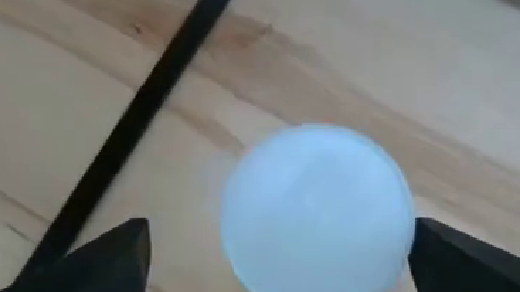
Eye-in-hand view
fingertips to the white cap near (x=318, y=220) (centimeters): 1.0
